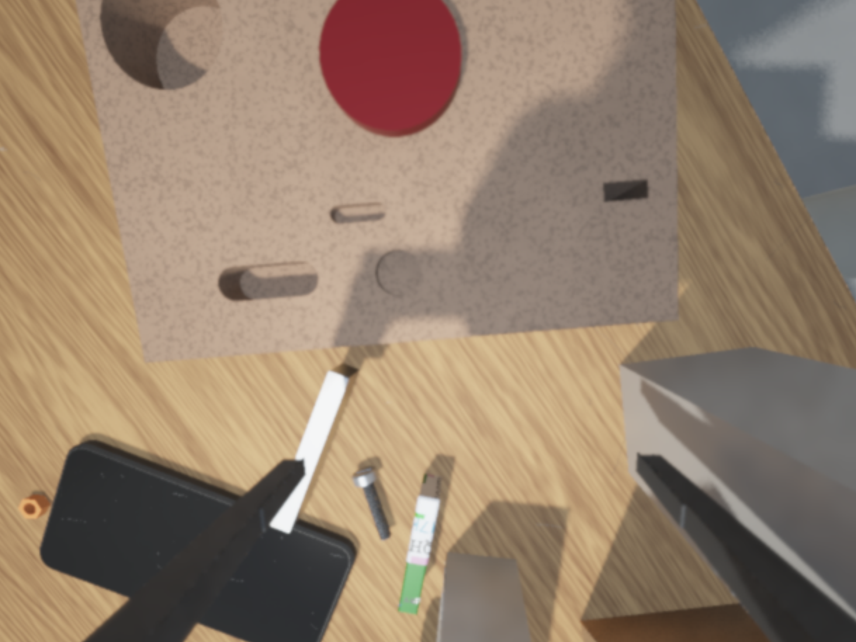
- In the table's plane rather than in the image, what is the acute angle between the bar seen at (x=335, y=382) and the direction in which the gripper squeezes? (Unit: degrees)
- About 66°.
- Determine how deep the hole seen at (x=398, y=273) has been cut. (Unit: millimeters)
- About 4 mm.
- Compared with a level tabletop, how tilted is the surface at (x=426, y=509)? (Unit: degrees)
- About 0°.
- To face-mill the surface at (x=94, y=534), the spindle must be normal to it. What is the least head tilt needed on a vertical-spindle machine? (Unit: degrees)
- About 0°.
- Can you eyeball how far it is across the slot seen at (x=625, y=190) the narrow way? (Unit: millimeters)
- About 6 mm.
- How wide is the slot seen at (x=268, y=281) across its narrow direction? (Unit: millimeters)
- About 12 mm.
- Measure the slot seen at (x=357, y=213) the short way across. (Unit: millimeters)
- About 6 mm.
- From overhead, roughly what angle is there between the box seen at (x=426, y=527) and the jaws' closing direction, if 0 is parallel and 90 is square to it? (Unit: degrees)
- About 78°.
